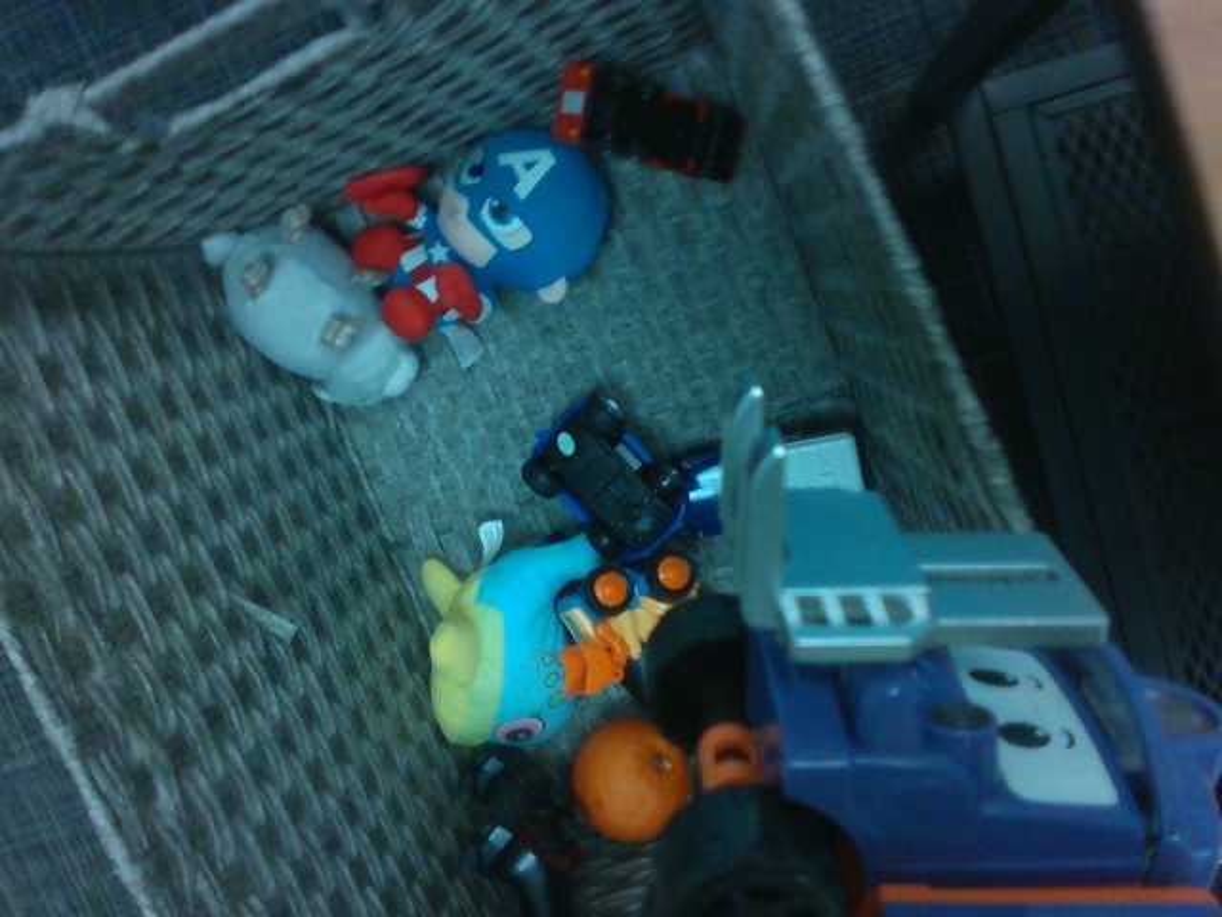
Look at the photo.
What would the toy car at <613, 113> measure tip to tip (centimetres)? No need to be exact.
10 centimetres.

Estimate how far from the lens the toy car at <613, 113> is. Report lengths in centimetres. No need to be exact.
61 centimetres.

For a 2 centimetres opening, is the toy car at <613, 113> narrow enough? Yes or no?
No.

